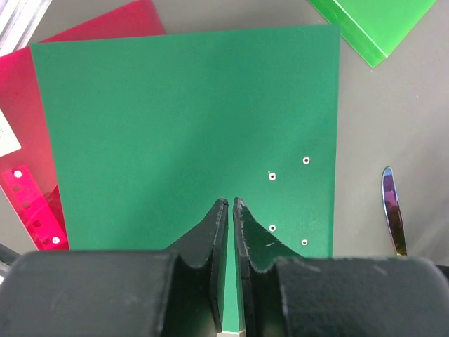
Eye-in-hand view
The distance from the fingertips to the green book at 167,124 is 141 mm.
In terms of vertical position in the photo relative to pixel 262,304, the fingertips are further up.
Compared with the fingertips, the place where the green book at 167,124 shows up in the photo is higher.
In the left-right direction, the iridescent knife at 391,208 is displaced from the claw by 209 mm right.
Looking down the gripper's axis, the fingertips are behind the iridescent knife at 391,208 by 107 mm.
